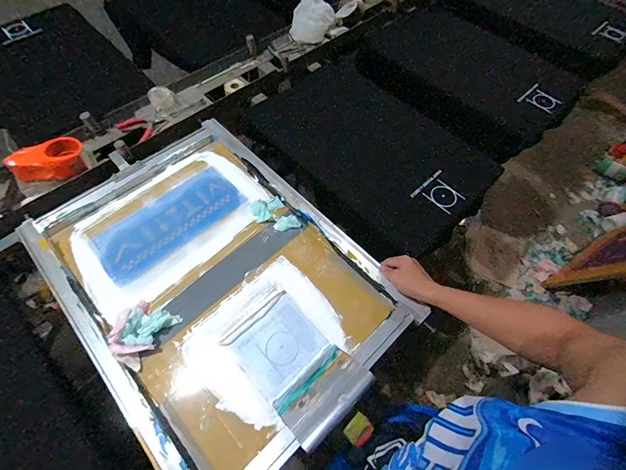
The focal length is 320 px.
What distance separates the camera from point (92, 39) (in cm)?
104.7

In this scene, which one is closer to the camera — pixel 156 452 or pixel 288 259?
pixel 156 452

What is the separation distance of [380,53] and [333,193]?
22.60 inches

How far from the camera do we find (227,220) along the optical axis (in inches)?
30.70

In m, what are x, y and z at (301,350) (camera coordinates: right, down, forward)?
(-0.023, 0.227, 0.631)

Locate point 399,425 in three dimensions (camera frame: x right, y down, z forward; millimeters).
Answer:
(151, 335, 565)

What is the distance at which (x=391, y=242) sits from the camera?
177.2 cm

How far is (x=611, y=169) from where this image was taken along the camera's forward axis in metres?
2.083

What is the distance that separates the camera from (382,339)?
614mm

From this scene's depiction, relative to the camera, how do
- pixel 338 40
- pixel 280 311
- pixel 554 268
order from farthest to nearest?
pixel 554 268, pixel 338 40, pixel 280 311

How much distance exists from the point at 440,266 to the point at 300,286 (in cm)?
123.8

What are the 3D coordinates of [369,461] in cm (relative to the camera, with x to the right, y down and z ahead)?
(8.7, 34.4, 49.0)

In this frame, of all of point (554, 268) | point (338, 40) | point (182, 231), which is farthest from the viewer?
point (554, 268)

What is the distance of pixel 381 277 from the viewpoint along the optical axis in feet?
2.232

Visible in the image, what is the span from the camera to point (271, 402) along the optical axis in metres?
0.585

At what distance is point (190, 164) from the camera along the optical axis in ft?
2.827

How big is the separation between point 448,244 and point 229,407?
141.5cm

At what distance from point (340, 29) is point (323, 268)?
919 millimetres

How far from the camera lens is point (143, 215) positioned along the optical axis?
78.5cm

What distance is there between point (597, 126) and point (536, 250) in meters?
1.023

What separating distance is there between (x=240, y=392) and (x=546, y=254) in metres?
1.826

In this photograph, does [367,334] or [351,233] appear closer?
[367,334]

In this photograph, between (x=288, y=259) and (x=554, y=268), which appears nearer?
(x=288, y=259)
